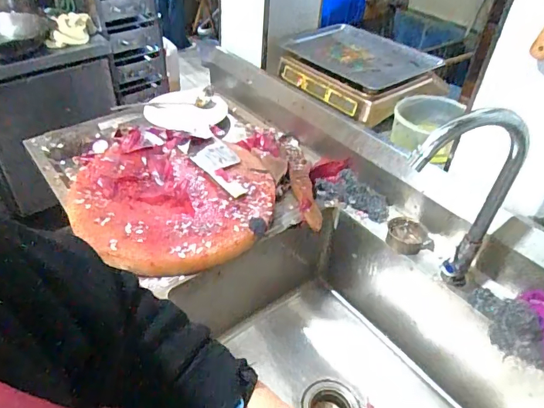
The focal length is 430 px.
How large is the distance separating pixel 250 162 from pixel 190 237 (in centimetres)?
27.0

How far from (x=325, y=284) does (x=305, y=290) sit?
6.1 centimetres

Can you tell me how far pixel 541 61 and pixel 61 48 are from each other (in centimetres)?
149.5

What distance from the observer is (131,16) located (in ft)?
5.667

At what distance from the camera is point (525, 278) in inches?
30.14

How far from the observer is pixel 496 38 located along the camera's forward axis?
679 millimetres

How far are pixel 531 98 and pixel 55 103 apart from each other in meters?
1.484

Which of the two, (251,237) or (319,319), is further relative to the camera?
(319,319)

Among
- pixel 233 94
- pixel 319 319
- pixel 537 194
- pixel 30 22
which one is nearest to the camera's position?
pixel 537 194

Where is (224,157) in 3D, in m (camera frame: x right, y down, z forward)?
(-0.111, -0.105, 0.985)

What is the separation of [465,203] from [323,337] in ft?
1.505

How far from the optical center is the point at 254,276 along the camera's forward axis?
924 millimetres

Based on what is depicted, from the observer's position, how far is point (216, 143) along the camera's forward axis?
1018 millimetres

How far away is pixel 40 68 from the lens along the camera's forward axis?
1487 millimetres

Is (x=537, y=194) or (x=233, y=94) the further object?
(x=233, y=94)

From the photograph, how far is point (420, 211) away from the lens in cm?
87.6

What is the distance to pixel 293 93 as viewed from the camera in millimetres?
1060

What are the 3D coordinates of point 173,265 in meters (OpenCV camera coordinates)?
(-0.173, 0.108, 0.746)

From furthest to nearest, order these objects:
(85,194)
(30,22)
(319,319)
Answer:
(30,22) → (319,319) → (85,194)

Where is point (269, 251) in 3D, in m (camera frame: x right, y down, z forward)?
(-0.007, 0.104, 0.942)

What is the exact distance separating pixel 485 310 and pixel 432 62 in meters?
0.604

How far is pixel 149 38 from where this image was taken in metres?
1.804

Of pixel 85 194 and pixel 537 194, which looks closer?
pixel 537 194
